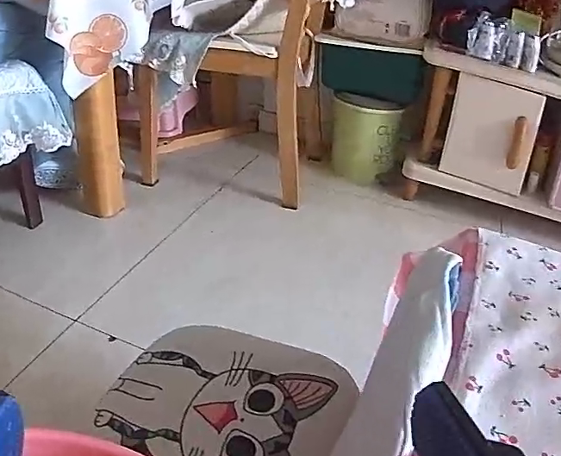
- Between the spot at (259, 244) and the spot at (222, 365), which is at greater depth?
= spot at (259, 244)
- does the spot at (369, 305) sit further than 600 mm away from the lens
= yes
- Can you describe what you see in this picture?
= I see a room with a pale tiled floor, a wooden chair beside a table with an orange-print cloth, a green bin and a cream cabinet at the back, and a cat-face design and a cherry-print cloth in the foreground.
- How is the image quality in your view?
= The scene is lit well enough to see clearly, though the picture is a little soft.
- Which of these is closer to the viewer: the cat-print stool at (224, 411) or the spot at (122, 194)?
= cat-print stool at (224, 411)
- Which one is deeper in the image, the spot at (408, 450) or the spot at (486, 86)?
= spot at (486, 86)
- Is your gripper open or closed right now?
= I can't tell, because not enough of the gripper is clearly visible in this view.
